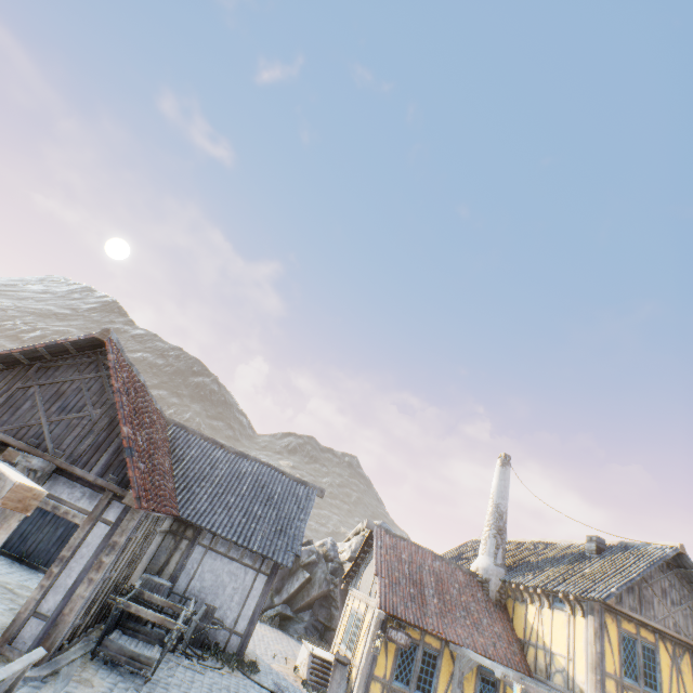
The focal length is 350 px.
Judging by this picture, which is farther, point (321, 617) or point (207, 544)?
point (321, 617)

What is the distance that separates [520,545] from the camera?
65.4ft

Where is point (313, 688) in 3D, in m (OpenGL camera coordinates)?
(-1.13, -11.74, -11.91)

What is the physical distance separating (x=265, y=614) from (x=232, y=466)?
10766 millimetres

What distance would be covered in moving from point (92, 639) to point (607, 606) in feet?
52.7

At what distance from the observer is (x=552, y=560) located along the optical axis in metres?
16.0

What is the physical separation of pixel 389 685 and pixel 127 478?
11.8m

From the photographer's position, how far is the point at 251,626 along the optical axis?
11.6 metres

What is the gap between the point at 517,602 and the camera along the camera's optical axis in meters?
15.3

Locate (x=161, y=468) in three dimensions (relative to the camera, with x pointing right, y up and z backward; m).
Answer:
(-5.71, -3.77, -10.71)

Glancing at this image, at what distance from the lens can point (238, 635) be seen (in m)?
11.4

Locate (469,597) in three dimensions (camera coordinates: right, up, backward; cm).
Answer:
(543, -1107, -1530)

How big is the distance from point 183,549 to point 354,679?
7595 millimetres

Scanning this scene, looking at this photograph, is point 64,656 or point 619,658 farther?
point 619,658

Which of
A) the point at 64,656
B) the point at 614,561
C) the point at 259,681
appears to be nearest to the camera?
the point at 64,656

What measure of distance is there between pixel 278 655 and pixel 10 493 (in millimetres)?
15794

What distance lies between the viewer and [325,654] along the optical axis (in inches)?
536

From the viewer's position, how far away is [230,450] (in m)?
15.3

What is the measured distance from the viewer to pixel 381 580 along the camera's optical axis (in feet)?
45.4

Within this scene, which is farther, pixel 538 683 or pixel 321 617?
pixel 321 617

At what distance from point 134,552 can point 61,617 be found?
2.30 meters

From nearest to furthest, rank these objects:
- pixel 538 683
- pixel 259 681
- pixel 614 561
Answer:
pixel 259 681, pixel 538 683, pixel 614 561

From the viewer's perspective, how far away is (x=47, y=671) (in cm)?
628
